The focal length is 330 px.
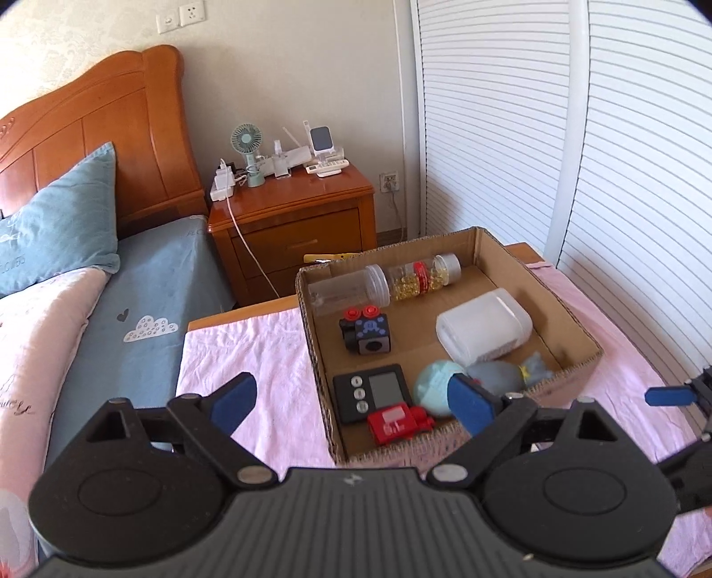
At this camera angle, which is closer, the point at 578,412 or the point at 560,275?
the point at 578,412

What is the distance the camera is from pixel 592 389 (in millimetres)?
286

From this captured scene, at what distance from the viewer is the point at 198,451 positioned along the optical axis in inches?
2.69

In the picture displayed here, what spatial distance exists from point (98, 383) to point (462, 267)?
0.661m

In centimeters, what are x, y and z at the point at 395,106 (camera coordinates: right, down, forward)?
(17.0, -74.7, 113.0)

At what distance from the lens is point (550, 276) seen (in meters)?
0.432

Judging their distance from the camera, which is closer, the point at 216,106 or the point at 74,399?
the point at 74,399

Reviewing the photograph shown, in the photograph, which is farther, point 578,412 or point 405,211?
point 405,211

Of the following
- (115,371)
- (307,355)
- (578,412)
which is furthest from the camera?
(115,371)

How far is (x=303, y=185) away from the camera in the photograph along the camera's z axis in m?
0.941

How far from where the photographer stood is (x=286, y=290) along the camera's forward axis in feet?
3.397

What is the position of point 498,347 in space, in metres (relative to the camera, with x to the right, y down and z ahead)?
(0.141, 0.048, 0.296)

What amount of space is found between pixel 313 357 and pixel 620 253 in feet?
1.902

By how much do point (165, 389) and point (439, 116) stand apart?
1.138m

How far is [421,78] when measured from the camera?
1015 millimetres

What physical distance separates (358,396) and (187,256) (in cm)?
65.4

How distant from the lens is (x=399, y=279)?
0.393m

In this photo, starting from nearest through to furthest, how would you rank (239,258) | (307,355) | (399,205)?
(307,355)
(239,258)
(399,205)

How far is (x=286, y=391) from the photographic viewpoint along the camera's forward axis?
1.130 feet

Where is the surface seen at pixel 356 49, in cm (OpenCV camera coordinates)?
(1.5, -89.8, 95.4)

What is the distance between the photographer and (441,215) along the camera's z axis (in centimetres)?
126.2

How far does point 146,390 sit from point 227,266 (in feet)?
1.706

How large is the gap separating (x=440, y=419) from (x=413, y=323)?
13.6 cm
